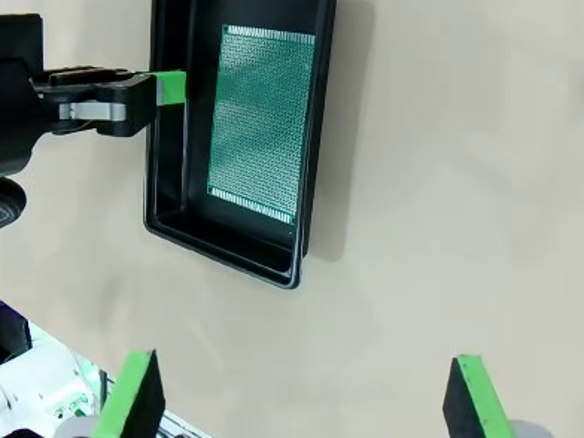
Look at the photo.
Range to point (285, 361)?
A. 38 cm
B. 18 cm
A
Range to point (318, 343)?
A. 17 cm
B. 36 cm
B
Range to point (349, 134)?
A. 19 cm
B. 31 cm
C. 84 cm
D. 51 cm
B
